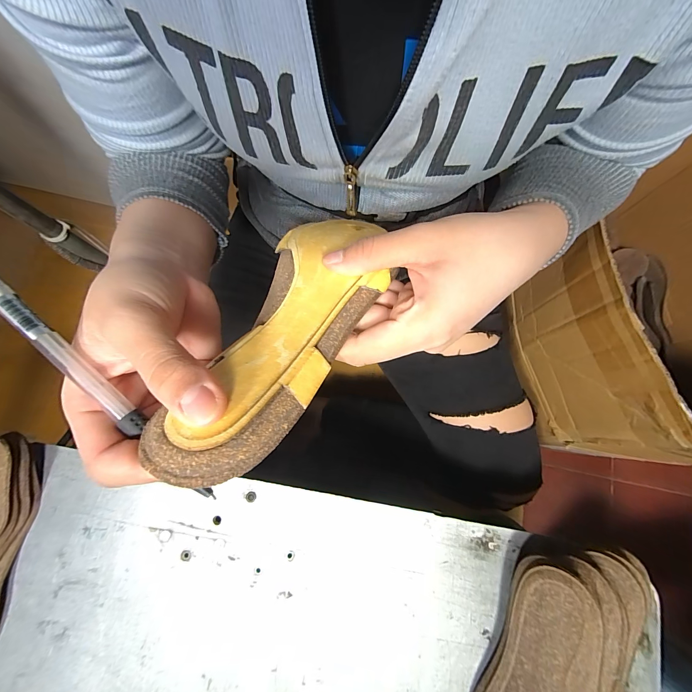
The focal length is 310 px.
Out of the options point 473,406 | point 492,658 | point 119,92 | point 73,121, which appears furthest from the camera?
point 73,121

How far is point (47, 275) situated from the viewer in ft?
3.19

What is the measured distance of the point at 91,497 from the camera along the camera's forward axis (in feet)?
1.10

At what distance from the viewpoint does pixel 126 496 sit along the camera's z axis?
1.098 ft

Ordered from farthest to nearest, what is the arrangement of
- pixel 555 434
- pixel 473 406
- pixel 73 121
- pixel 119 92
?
1. pixel 73 121
2. pixel 555 434
3. pixel 473 406
4. pixel 119 92

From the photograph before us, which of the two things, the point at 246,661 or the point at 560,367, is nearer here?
the point at 246,661

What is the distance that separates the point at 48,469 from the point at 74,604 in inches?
5.38

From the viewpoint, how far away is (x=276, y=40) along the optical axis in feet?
0.49

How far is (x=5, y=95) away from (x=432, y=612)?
1098mm

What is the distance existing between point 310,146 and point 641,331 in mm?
343

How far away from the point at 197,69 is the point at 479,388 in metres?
0.42

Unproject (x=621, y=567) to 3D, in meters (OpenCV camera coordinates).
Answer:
(0.240, 0.193, 0.274)

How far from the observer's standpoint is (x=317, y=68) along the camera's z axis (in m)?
0.15

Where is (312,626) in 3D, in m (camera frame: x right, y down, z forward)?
(-0.033, 0.274, 0.307)

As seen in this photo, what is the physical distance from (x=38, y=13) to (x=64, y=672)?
1.690 feet

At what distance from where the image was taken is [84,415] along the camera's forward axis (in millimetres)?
134

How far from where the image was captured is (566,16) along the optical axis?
0.14 metres

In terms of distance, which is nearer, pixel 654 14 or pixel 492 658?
pixel 654 14

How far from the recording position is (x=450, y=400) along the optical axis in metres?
0.43

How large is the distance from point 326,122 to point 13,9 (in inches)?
6.90

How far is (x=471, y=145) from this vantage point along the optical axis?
18.6 centimetres

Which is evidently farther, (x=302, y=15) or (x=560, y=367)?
(x=560, y=367)

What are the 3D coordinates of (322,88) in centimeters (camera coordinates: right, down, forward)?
(-1.2, -12.9, 15.8)
